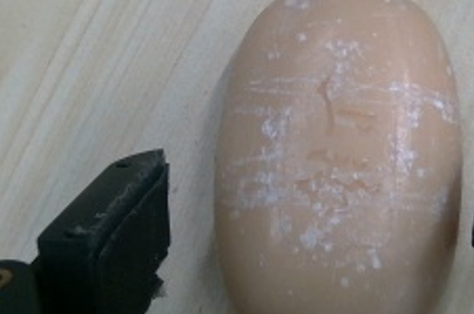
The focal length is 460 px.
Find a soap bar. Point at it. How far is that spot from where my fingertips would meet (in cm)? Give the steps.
Where the fingertips would meet: at (322, 181), depth ≈ 11.4 cm
Soap bar: at (340, 149), depth ≈ 9.9 cm
Ahead = object depth − fingertip depth = 9.9 − 11.4 = -1.5 cm
Right of the fingertips ≈ 0.3 cm
Down from the fingertips ≈ -0.8 cm
Straight-line distance = √(ahead² + right² + down²) = √((-1.5)² + 0.3² + (-0.8)²) = 1.7 cm
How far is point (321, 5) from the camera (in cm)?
11.0
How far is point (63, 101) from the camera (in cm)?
13.5
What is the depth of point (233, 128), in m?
0.107
